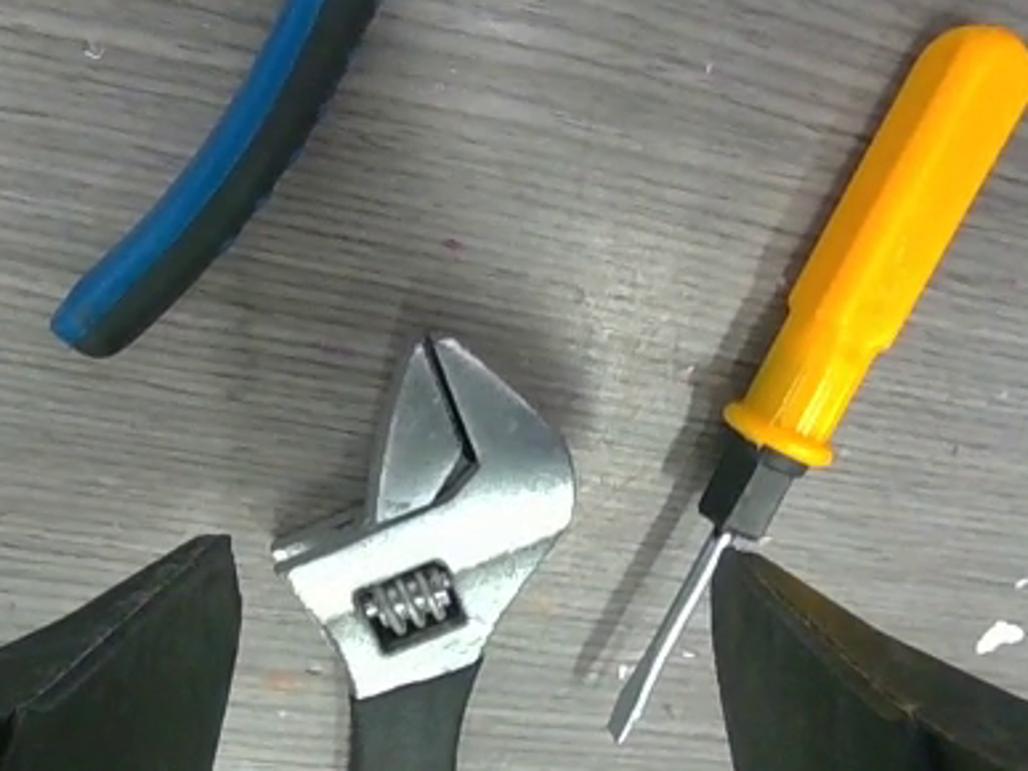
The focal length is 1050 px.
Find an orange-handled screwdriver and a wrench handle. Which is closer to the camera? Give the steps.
Orange-handled screwdriver: pixel (954, 112), depth ≈ 15.7 cm
Wrench handle: pixel (407, 729), depth ≈ 18.6 cm
Depths: 15.7 < 18.6
Answer: orange-handled screwdriver
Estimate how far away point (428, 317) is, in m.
0.166
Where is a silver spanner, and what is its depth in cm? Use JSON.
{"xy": [407, 578], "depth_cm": 17.0}
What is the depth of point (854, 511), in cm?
19.7
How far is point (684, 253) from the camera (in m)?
0.171
